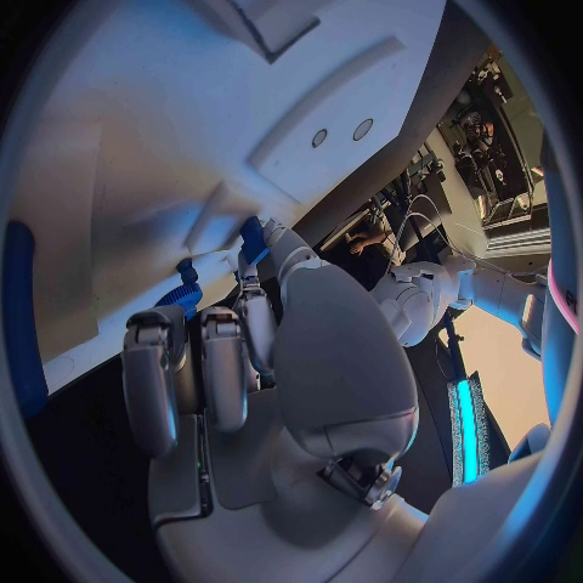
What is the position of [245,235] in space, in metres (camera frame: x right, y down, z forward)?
(-0.033, -0.037, 0.127)

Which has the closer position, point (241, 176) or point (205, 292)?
point (241, 176)

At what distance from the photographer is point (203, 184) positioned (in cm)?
7.4

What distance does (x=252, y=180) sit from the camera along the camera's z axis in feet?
0.32

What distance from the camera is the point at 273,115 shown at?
65 mm

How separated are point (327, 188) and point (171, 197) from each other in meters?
0.18

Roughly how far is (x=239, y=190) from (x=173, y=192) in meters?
0.04

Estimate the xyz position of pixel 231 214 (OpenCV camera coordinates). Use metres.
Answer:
(-0.039, -0.043, 0.104)

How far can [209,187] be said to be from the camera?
0.262ft

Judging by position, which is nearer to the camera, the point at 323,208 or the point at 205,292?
the point at 205,292

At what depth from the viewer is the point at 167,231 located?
0.263 feet

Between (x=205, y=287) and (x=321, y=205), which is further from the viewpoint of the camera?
(x=321, y=205)

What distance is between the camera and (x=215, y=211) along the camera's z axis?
91 mm

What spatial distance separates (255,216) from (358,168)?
0.18 metres

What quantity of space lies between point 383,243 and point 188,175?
181.8 centimetres

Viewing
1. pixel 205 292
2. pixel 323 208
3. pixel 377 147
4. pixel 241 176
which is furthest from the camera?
pixel 323 208

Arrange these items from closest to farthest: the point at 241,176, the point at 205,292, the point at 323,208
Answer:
the point at 241,176, the point at 205,292, the point at 323,208

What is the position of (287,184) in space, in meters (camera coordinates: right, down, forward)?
(0.000, -0.067, 0.116)

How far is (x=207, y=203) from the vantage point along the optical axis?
0.09 m

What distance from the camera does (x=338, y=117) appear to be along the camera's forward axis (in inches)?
3.05

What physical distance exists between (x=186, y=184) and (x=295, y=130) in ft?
0.20

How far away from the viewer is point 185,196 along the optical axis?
0.234ft

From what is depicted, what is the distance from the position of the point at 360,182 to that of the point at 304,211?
148mm
